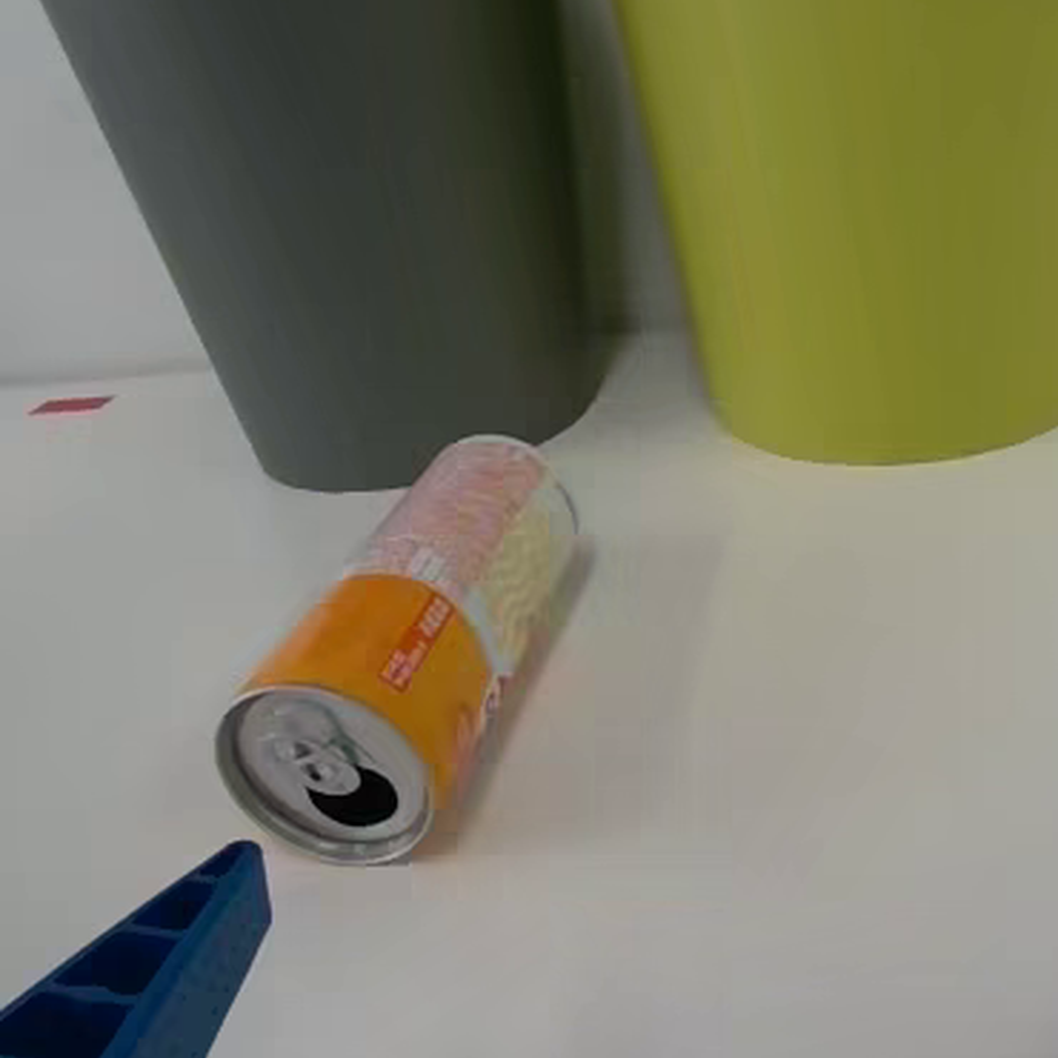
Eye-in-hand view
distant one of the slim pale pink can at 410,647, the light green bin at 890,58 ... light green bin
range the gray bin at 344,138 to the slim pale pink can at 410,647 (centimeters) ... 20.8
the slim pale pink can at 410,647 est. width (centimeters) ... 5.0
